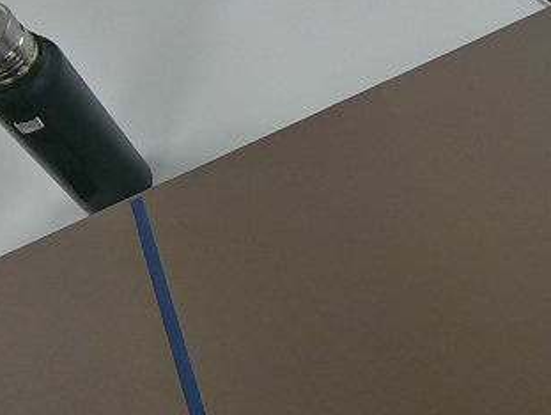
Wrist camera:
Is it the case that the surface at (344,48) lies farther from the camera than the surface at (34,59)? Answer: yes
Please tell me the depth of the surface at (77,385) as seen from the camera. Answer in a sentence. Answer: I'd estimate 58.1 cm.
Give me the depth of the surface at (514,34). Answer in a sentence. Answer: I'd say 62.6 cm.
